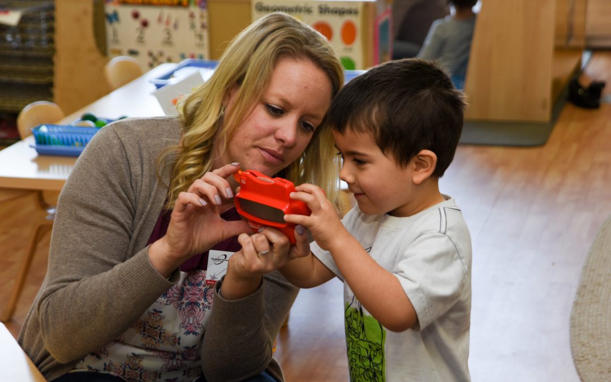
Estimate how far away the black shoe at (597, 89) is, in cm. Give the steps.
Edges: (587, 87), (605, 87)
Real span across the line of sight ~ 12.9 cm
Span in pixels = 605 - 587 = 18 px
Focal length ~ 790 px
Depth = focal length * real span / span in pixels = 790 * 12.9 / 18 = 566.2 cm
